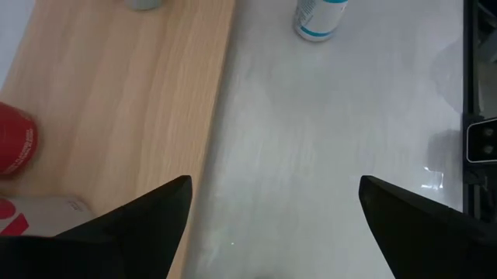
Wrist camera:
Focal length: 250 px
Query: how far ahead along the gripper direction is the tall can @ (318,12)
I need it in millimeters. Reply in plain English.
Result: Moving straight along its axis, the tool tip reaches the level of the tall can @ (318,12) after 188 mm.
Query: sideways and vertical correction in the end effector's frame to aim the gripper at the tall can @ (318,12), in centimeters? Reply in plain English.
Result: In the gripper frame, pointing the fingers straight at the tall can @ (318,12) calls for a shift of 5.8 cm to the right and 9.3 cm up.
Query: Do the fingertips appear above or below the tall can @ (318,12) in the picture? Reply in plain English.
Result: In the picture, the fingertips are below the tall can @ (318,12).
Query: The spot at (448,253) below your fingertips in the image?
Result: Yes.
